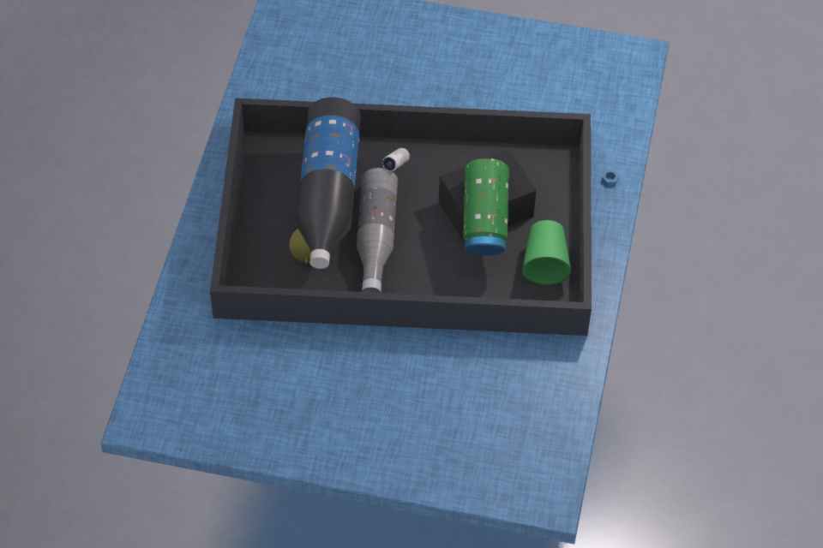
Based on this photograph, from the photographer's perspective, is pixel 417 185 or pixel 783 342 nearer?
pixel 417 185

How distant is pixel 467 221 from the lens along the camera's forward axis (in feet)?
10.629

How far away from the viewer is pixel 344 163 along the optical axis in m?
3.265

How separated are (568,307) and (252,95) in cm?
72.4

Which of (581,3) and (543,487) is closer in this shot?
(543,487)

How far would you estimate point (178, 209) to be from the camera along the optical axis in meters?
4.172

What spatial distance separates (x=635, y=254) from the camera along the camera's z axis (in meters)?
4.119

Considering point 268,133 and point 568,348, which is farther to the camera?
point 268,133

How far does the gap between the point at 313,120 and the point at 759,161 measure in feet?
4.258

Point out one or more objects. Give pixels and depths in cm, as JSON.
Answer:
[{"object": "nut", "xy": [609, 175], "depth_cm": 342.3}]

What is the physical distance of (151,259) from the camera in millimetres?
4098

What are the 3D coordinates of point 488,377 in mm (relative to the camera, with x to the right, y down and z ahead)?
(121, 163, 3190)

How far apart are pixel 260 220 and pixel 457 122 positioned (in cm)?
37.4

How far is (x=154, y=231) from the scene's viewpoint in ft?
13.576

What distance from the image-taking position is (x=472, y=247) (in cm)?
323.7

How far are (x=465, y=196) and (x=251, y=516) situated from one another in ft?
2.796

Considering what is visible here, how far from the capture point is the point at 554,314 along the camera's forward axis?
319.4 centimetres

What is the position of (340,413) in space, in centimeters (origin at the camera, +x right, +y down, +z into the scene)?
(-11.0, 21.6, 314.8)
